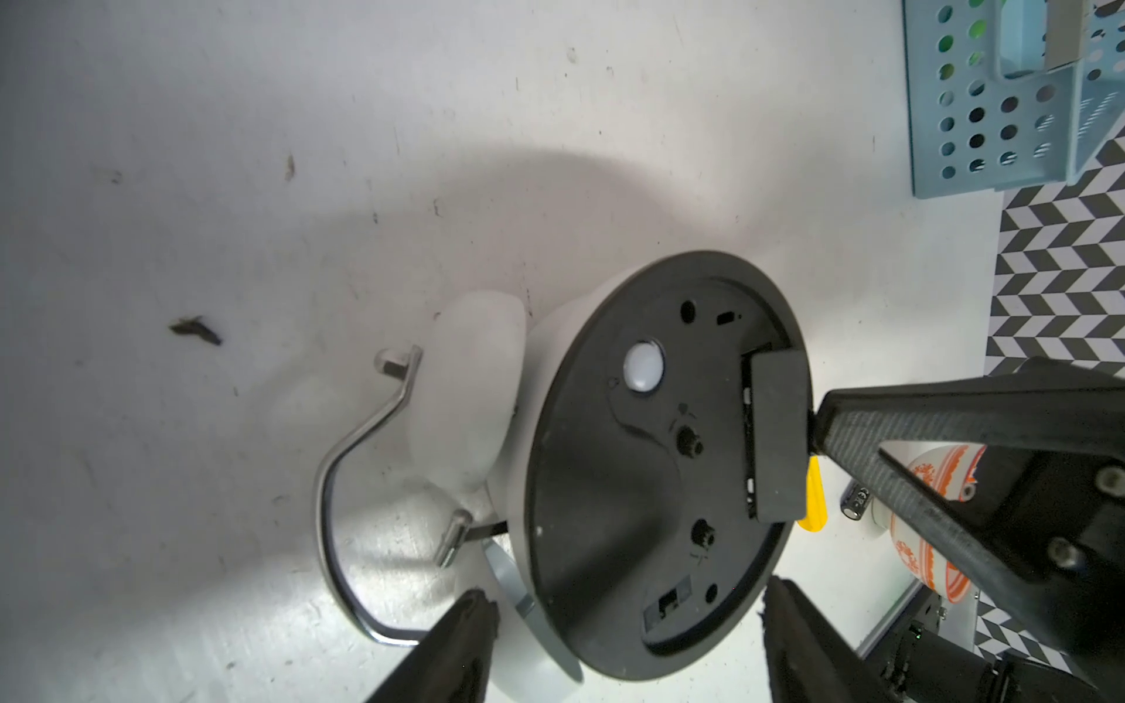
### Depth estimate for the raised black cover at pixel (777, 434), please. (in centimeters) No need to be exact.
13 centimeters

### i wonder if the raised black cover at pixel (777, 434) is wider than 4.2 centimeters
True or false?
false

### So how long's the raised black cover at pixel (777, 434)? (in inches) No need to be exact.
2 inches

